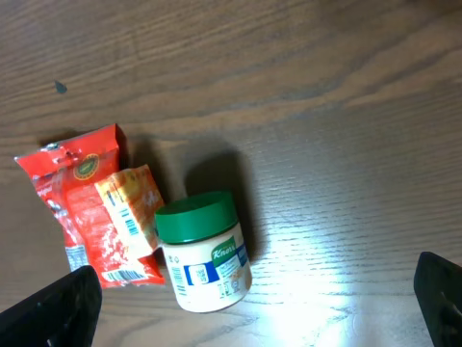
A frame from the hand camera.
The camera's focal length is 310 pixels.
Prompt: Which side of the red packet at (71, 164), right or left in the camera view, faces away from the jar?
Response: left

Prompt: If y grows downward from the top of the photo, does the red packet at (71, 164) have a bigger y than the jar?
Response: no

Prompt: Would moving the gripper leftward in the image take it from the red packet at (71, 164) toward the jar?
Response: no

